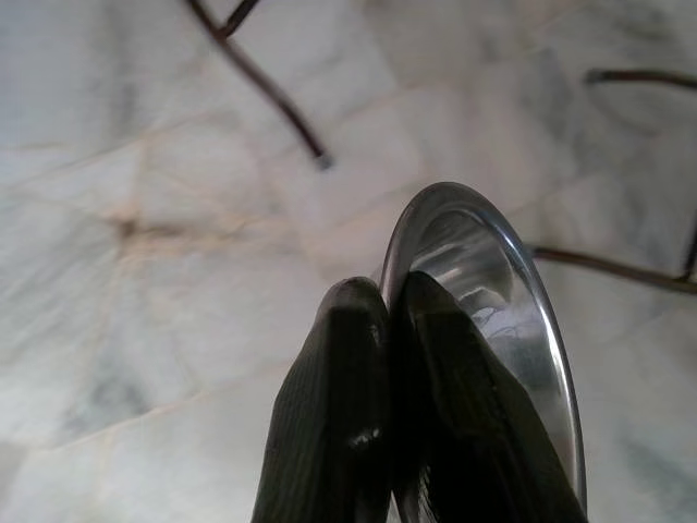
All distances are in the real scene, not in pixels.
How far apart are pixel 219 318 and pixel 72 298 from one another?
0.670ft

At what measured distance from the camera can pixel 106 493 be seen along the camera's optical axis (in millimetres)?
583

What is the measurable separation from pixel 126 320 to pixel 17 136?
0.40 meters

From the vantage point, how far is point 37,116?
0.76 meters

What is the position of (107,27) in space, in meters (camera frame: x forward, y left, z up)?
(0.800, 0.442, 0.424)

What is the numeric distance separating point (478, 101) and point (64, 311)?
766 millimetres

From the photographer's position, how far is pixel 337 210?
75.7cm

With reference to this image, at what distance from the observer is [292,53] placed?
79.9cm

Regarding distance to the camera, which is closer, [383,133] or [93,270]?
[93,270]

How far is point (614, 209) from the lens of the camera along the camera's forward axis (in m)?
0.84

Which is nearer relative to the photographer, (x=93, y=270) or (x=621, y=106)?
(x=93, y=270)

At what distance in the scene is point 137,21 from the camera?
2.631 feet

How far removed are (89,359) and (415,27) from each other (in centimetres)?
78.9

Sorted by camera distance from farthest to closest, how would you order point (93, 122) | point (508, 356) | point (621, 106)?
point (621, 106) → point (93, 122) → point (508, 356)

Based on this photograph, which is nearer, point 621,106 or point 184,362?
point 184,362

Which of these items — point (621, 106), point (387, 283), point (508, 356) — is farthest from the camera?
point (621, 106)

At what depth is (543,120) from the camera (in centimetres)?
84.7

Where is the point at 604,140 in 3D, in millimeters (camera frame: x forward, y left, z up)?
(866, -492, 239)

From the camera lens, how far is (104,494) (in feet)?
1.91

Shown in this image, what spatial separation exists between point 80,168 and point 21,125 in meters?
0.15

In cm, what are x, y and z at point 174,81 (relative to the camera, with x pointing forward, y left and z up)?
(78.0, 31.2, 31.9)

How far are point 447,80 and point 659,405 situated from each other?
2.311 ft

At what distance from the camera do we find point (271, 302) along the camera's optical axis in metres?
0.68
